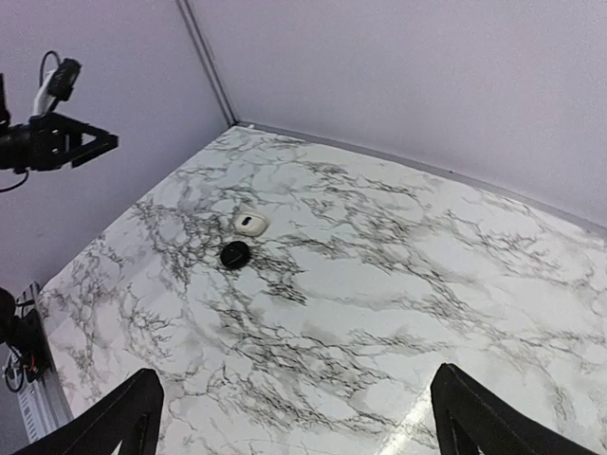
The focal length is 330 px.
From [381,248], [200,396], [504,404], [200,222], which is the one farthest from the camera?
[200,222]

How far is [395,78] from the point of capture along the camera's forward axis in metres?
0.502

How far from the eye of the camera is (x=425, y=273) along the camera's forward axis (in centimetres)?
40.8

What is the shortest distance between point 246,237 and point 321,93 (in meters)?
0.341

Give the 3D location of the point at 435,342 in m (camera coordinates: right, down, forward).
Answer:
(0.163, 0.135, 0.338)

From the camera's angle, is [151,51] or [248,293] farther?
[151,51]

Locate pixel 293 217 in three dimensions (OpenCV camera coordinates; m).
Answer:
(-0.003, -0.014, 0.553)

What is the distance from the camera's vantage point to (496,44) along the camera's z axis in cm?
34.0

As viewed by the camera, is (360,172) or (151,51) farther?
(151,51)

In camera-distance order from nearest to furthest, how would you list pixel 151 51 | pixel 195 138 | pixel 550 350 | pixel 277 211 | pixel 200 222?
pixel 550 350 → pixel 277 211 → pixel 200 222 → pixel 151 51 → pixel 195 138

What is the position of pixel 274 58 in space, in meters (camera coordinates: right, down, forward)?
(-0.046, -0.374, 0.666)

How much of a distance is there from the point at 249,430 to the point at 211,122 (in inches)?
32.47

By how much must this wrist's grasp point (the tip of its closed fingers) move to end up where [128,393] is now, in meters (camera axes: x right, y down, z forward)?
(-0.047, -0.005, -0.019)

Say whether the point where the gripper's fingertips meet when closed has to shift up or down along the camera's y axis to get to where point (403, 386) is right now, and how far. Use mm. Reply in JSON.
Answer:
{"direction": "down", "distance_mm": 124}

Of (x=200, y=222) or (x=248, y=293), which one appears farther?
(x=200, y=222)

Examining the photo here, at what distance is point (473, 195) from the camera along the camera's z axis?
0.475 m

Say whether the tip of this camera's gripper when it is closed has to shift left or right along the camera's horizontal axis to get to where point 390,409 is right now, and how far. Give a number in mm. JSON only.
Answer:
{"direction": "right", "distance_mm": 100}

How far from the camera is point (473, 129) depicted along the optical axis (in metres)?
0.459

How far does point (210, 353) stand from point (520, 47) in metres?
0.590

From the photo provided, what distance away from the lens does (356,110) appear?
2.012ft

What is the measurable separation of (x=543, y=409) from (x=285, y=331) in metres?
0.330

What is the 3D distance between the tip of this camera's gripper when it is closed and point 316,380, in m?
0.285

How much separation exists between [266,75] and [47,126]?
54.8 centimetres

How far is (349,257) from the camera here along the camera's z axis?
0.462m

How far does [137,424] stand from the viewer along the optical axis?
79 millimetres

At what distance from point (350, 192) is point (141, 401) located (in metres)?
0.510

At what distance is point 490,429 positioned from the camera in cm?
5.9
